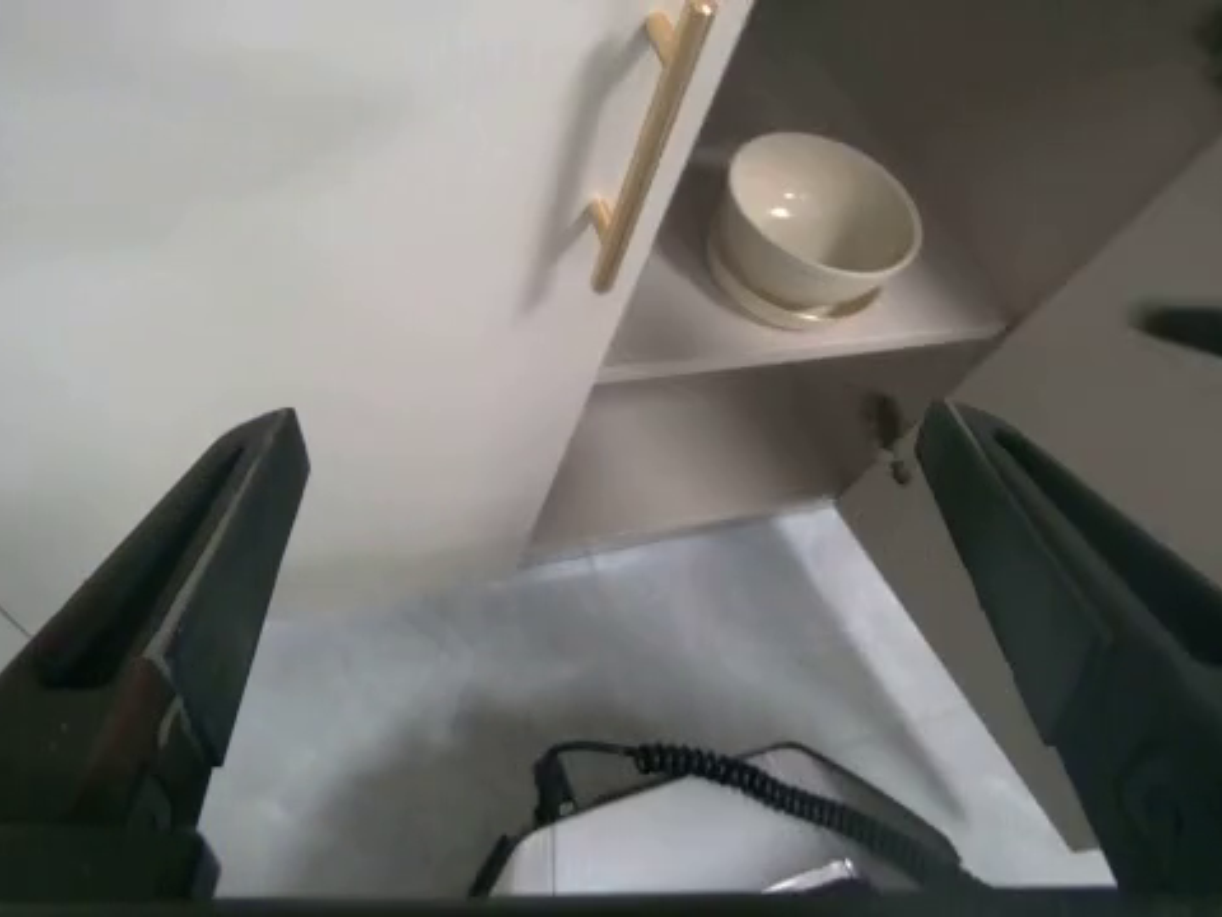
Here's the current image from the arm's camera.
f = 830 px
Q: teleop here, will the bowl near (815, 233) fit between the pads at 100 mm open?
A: No
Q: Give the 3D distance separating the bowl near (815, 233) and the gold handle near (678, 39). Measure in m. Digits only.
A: 0.395
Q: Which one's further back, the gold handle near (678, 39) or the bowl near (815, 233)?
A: bowl
